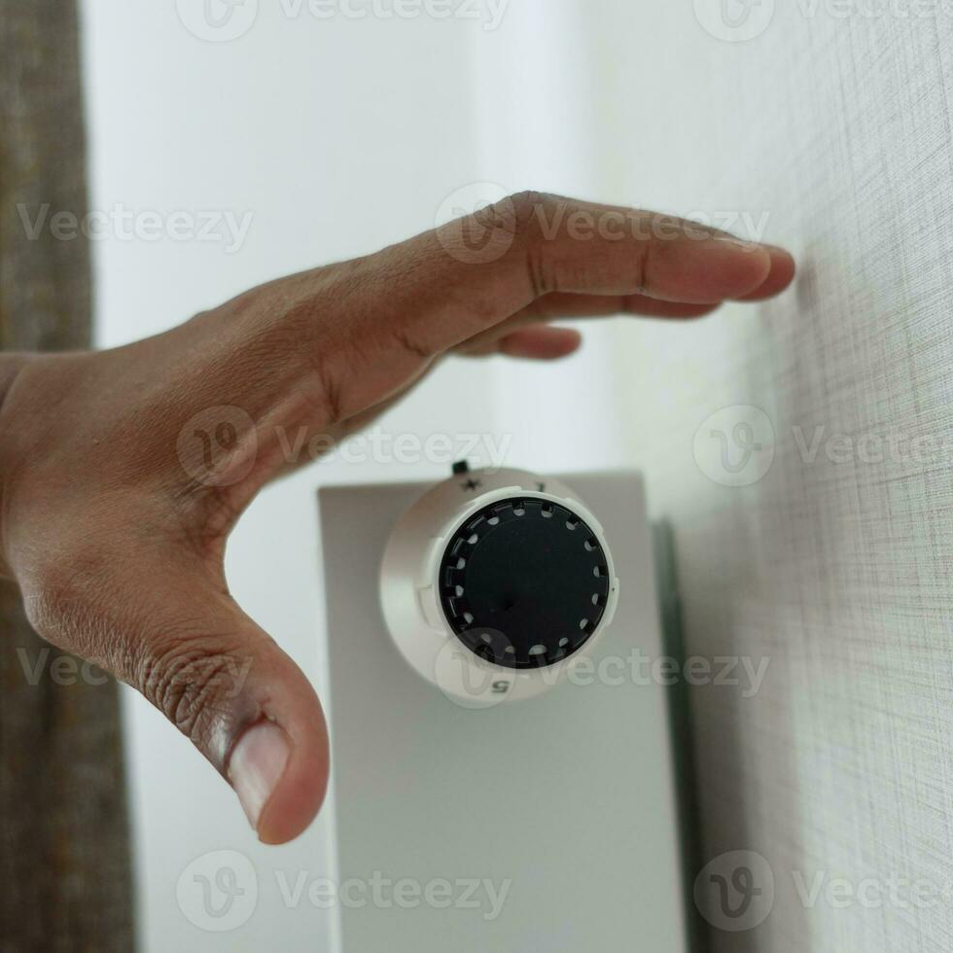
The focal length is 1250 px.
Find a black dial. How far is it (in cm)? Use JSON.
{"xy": [524, 583], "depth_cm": 27.6}
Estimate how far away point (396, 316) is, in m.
0.32
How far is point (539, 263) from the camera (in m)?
0.32
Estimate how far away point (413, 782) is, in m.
0.32
